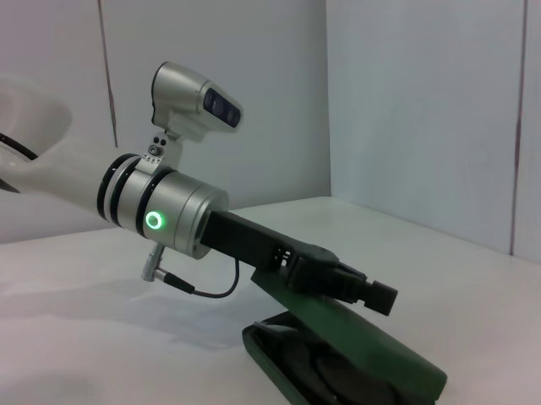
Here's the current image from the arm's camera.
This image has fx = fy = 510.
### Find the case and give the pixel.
column 385, row 354

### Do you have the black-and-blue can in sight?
no

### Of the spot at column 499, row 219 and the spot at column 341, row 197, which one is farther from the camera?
the spot at column 341, row 197

